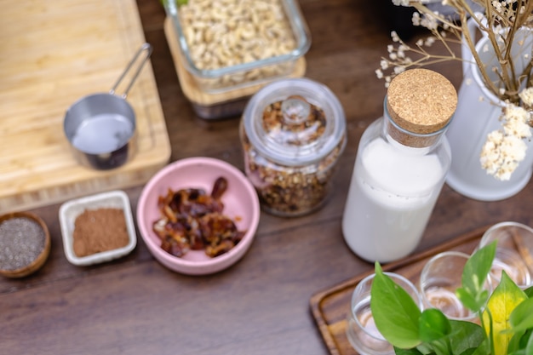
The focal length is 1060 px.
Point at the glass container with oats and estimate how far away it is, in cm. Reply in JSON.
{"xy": [293, 145], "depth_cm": 101.0}
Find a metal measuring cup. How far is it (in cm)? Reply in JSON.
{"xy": [105, 123], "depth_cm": 109.1}
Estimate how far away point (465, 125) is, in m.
1.019
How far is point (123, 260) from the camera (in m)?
1.038
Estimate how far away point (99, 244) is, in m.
1.022
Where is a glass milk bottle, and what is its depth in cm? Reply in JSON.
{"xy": [400, 168], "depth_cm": 92.7}
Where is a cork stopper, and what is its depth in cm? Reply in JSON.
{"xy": [421, 101], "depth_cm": 85.0}
